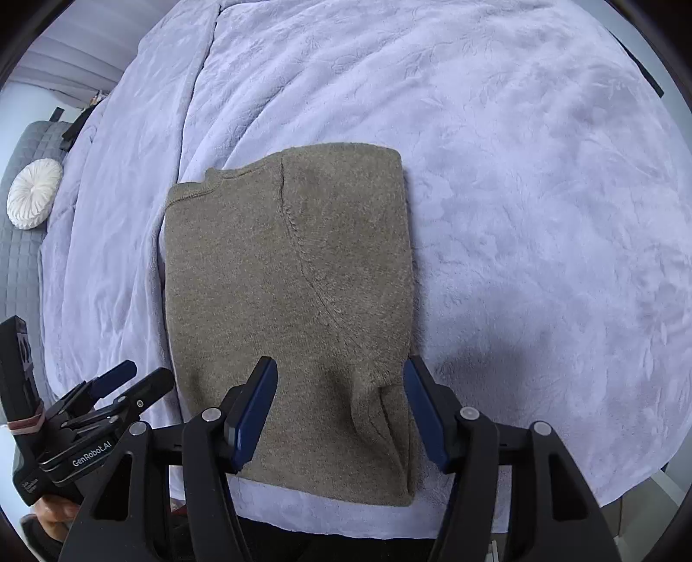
* **line length the blanket at x=519, y=194 to the spot at pixel x=507, y=172:** 1.9 cm
* **straight-line distance the spot at pixel x=397, y=376 to the spot at pixel x=343, y=116:** 21.1 cm
* **the spot at pixel x=520, y=411 observed depth:** 12.7 cm
* **viewer distance to the blanket at x=519, y=194:** 14.3 cm
* **dist the spot at pixel x=112, y=294 to the spot at pixel x=379, y=428:** 41.1 cm
* **sensor-to-spot at pixel x=347, y=362 distance:** 13.8 cm
* **spatial distance the spot at pixel x=347, y=362 to the spot at pixel x=520, y=411:** 11.6 cm
* **camera-nearest of the spot at pixel x=379, y=428 and the spot at pixel x=343, y=116:** the spot at pixel x=379, y=428
